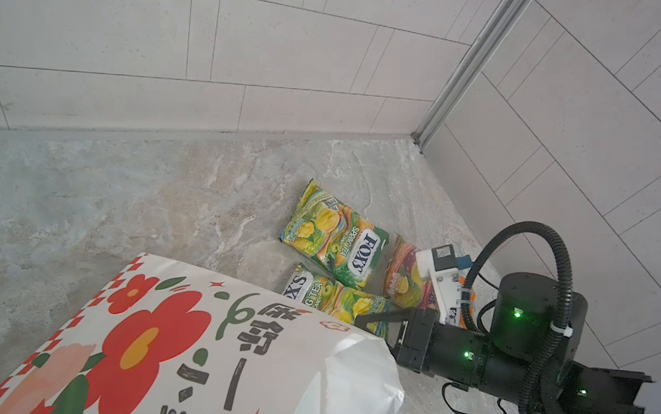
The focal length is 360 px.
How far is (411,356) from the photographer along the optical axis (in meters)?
0.376

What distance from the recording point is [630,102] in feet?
1.958

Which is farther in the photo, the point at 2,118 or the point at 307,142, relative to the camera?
the point at 307,142

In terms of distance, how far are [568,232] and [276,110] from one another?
0.566 metres

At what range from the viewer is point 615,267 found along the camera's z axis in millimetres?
607

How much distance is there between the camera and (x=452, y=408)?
46.3 centimetres

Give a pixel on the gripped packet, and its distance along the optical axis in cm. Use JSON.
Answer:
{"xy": [340, 299], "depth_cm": 51.2}

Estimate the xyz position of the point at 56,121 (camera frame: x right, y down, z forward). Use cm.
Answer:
(-39.7, -11.4, 53.0)

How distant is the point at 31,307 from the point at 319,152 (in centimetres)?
49.4

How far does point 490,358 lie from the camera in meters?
0.352

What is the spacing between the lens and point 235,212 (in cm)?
54.4

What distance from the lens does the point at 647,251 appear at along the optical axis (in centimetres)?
57.6

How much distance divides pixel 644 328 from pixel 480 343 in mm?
410

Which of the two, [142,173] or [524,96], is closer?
[142,173]

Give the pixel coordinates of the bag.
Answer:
[149, 372]

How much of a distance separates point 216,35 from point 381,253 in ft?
1.284

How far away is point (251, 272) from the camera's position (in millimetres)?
492

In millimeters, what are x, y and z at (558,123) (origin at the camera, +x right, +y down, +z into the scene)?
(397, -131, 678)

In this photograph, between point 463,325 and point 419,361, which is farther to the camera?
point 463,325
